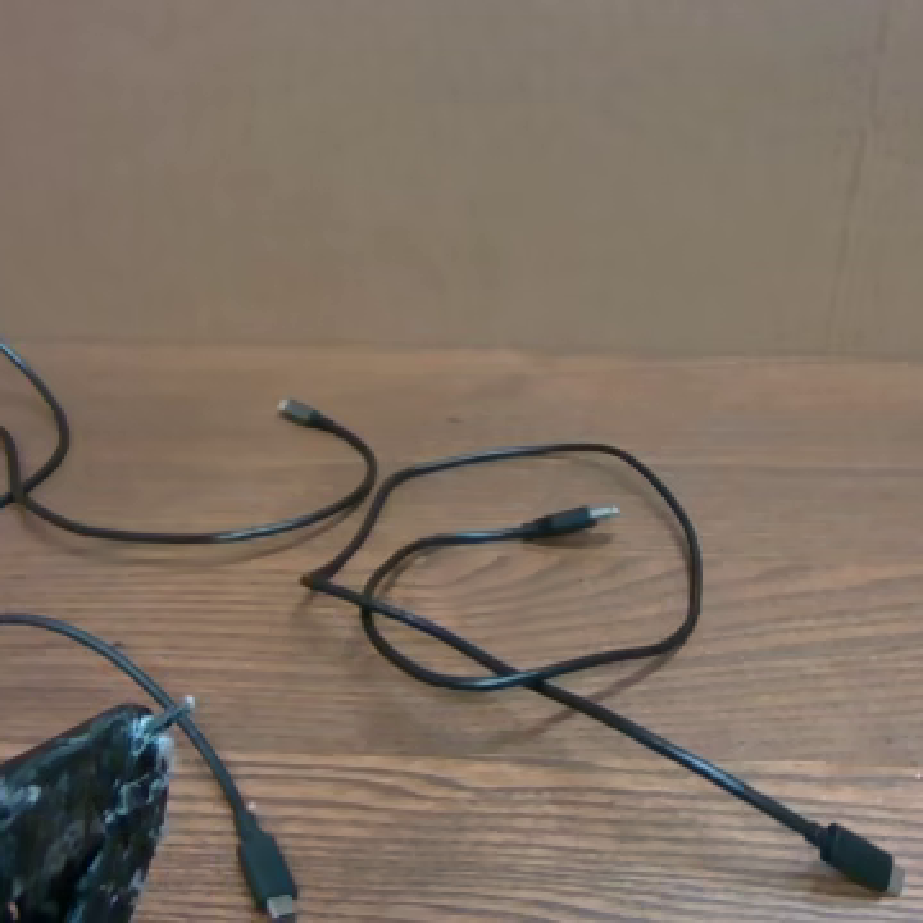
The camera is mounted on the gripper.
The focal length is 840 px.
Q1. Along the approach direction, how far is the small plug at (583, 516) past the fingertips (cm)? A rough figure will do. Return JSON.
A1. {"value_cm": 29}

